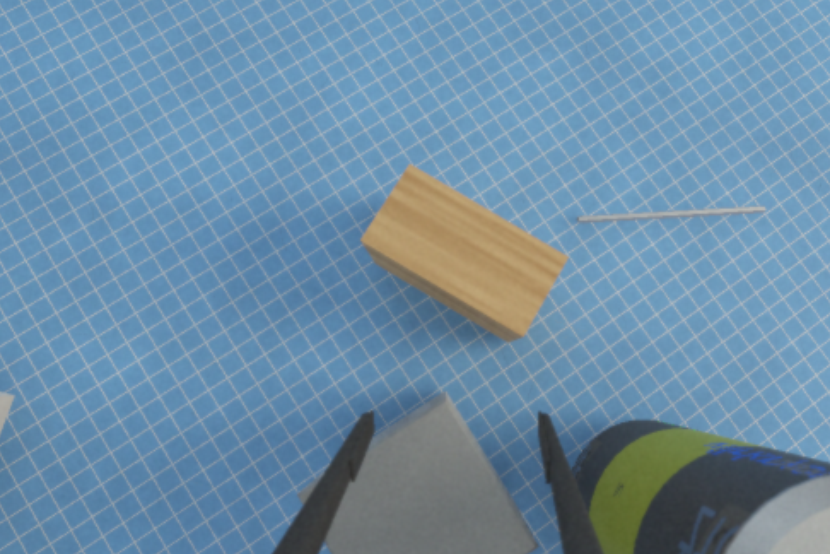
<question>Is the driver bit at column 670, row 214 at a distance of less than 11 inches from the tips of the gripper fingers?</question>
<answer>yes</answer>
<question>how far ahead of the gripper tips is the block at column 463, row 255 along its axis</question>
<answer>roughly 1.9 inches</answer>
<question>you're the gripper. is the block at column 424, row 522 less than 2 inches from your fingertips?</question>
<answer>yes</answer>
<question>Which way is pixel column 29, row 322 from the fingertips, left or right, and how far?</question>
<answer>6.9 inches left</answer>
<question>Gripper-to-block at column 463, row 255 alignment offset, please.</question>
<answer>0.0 inches right, then 1.4 inches up</answer>
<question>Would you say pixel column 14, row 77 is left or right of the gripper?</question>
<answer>left</answer>
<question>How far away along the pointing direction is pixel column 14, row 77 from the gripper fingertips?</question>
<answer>roughly 4.2 inches</answer>
